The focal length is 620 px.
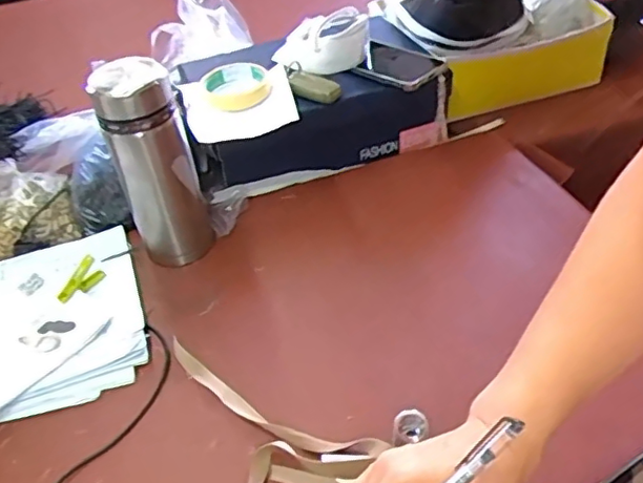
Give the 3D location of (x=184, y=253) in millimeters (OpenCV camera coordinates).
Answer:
(-158, 14, 714)

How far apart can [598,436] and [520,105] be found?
0.538 m

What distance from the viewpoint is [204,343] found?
0.627 m

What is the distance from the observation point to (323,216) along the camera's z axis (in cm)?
76.7

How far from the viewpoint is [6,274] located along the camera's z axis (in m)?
0.716

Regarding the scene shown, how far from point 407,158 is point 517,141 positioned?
0.164 m

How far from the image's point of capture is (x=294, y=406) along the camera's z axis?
1.848ft

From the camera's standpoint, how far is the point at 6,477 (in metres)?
0.545

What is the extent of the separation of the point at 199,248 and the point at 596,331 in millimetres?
458

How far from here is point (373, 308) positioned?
25.90 inches

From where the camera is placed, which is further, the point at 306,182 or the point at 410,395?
the point at 306,182

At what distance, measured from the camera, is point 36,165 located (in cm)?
88.3

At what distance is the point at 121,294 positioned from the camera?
0.675 m

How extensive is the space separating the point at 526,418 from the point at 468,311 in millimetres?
240

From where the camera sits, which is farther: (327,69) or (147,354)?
(327,69)

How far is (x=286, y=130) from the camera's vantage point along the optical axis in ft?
2.387

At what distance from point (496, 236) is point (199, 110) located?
1.297 feet

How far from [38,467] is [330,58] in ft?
1.819

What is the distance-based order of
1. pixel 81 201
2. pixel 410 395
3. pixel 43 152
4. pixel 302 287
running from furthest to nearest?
1. pixel 43 152
2. pixel 81 201
3. pixel 302 287
4. pixel 410 395

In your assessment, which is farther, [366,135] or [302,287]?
[366,135]

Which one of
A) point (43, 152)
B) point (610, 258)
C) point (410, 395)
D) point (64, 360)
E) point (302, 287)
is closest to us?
point (610, 258)

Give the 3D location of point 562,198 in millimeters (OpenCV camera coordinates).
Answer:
(276, -49, 708)

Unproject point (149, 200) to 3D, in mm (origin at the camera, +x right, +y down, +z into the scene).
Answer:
(-187, -45, 674)
